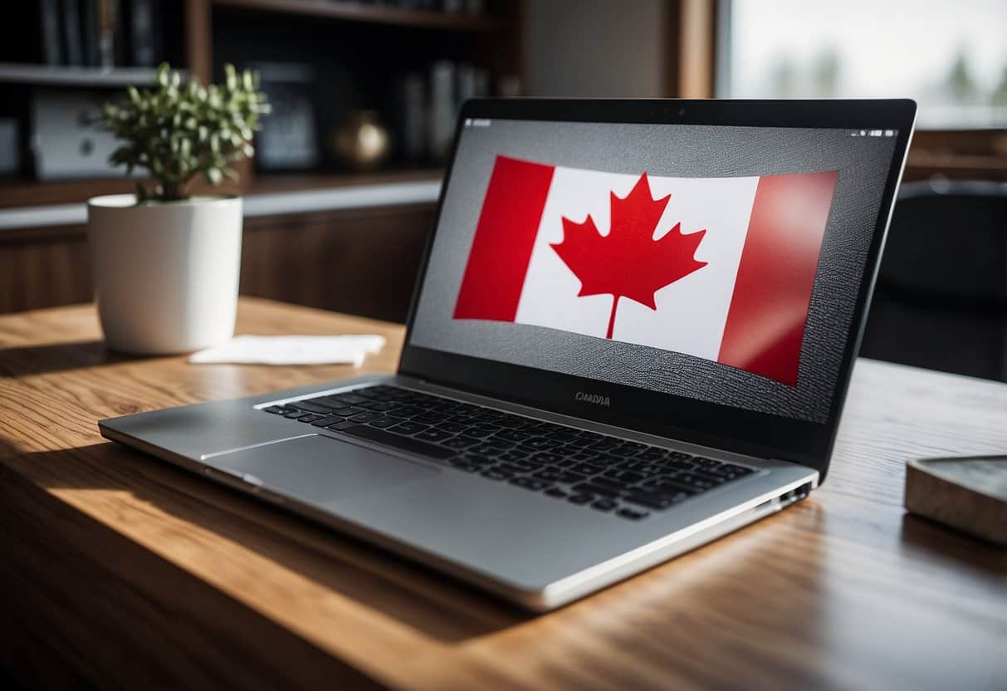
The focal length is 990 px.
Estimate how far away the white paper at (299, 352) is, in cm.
110.5
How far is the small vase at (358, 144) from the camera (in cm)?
306.1
